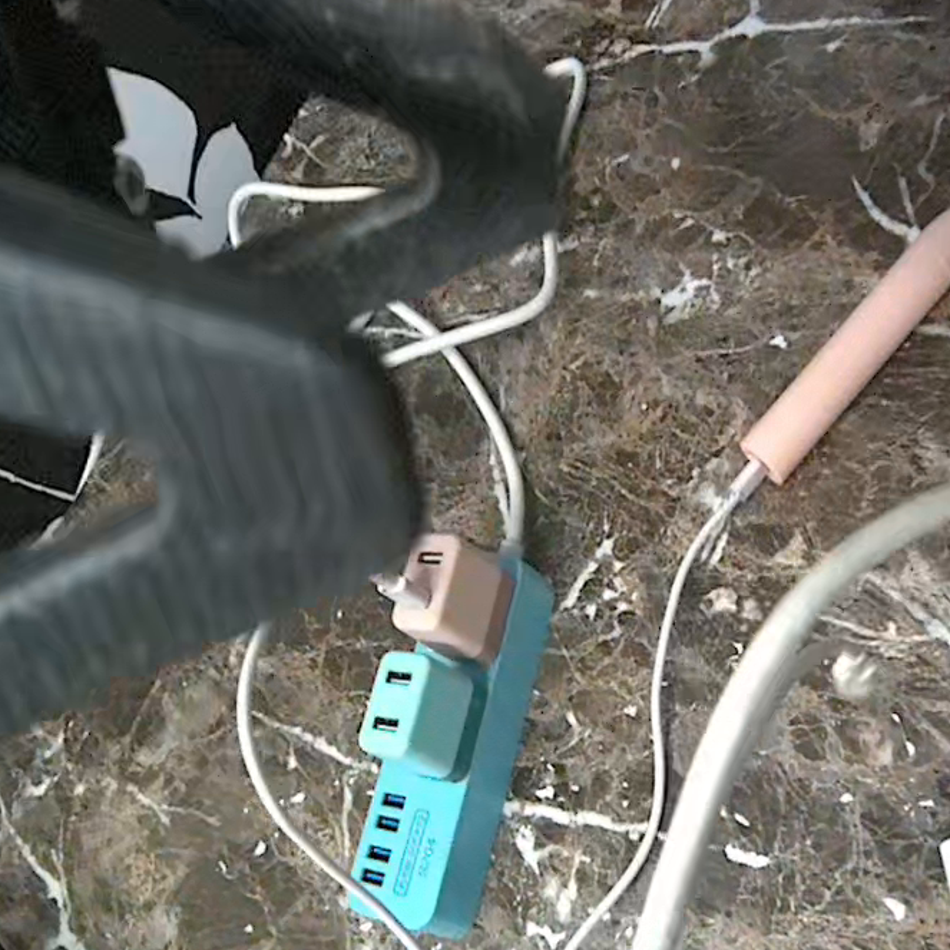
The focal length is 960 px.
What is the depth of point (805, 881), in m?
0.362
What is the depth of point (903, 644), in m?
0.375
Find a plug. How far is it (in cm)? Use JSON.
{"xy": [419, 701], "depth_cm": 37.8}
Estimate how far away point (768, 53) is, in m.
0.519
